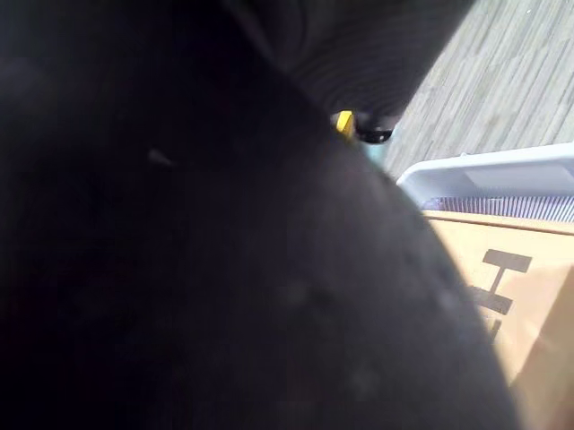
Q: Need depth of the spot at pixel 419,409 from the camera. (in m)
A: 0.063 metres, roughly.
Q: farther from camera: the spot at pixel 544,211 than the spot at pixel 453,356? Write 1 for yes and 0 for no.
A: 1
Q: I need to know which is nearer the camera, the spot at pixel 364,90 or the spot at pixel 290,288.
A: Pretty sure it's the spot at pixel 290,288.
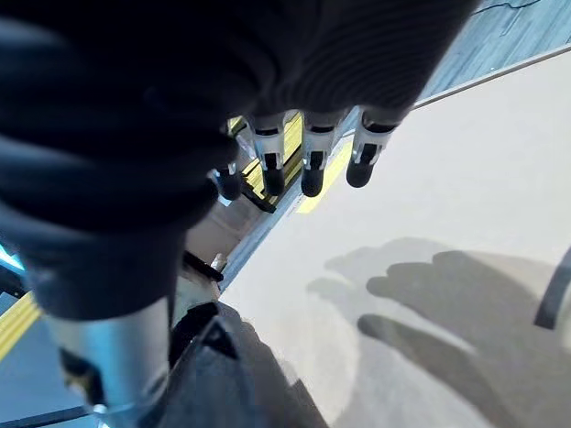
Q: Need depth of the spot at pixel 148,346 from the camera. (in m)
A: 0.069 metres, roughly.
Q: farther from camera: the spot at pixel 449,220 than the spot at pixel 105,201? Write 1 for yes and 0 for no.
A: 1
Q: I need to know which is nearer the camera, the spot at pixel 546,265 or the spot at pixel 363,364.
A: Pretty sure it's the spot at pixel 546,265.
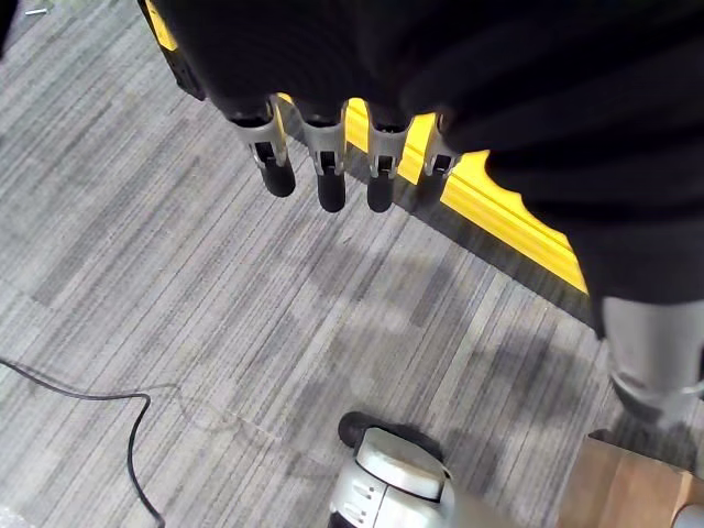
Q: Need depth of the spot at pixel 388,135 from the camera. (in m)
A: 0.129 metres, roughly.
